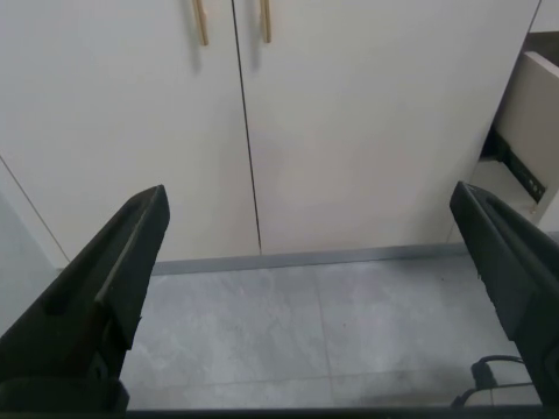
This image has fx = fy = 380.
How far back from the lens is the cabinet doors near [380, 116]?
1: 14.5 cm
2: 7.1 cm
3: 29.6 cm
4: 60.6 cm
4
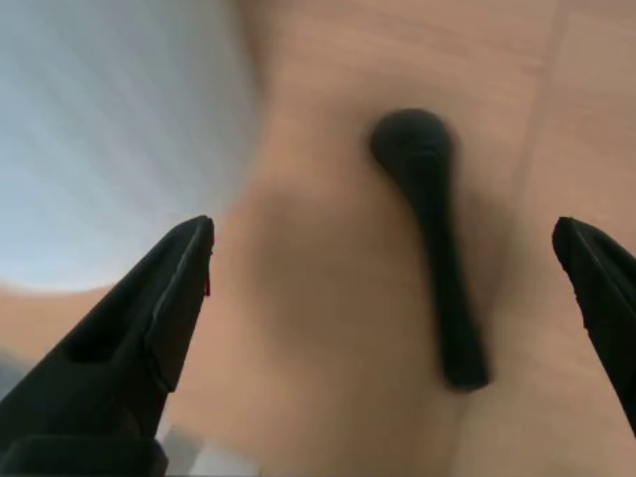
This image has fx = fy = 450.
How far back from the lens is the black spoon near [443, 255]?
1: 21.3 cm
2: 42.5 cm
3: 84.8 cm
1
